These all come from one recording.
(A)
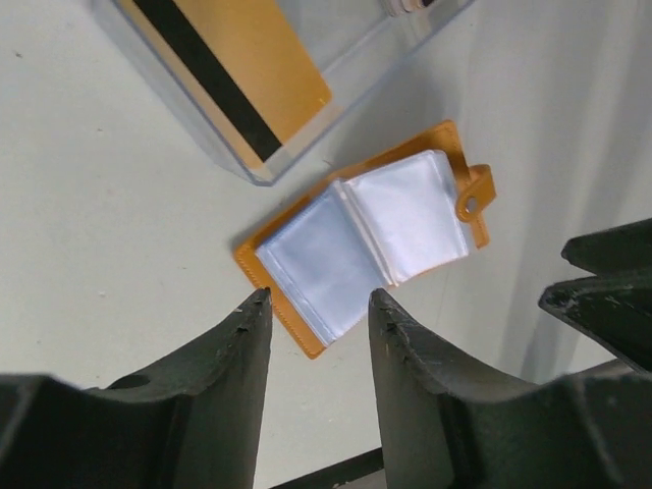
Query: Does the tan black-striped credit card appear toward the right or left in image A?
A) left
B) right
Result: A) left
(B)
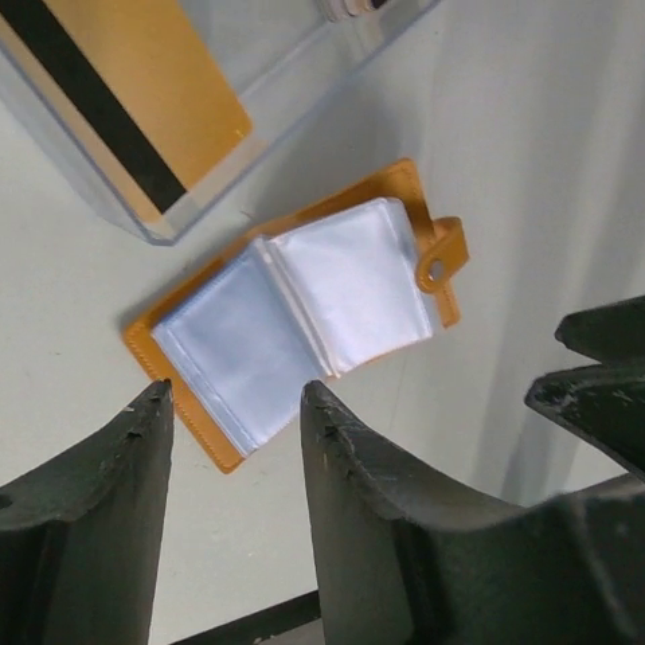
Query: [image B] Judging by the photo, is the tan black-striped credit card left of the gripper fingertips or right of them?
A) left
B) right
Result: A) left
